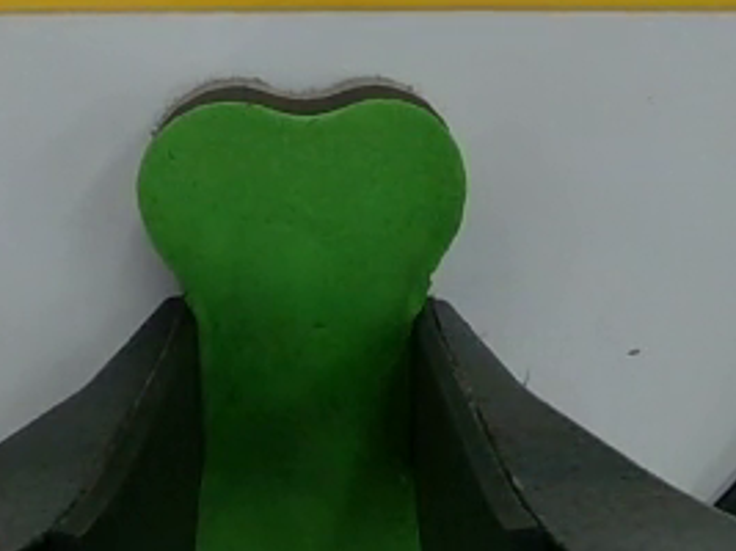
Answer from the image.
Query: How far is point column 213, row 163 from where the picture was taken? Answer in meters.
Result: 0.126
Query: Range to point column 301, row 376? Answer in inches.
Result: 5.4
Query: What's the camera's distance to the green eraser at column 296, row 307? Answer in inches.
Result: 5.2
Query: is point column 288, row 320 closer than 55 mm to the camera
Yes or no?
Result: No
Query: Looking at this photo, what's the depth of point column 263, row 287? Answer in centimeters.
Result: 13.1
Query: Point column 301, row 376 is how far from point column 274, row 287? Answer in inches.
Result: 0.5
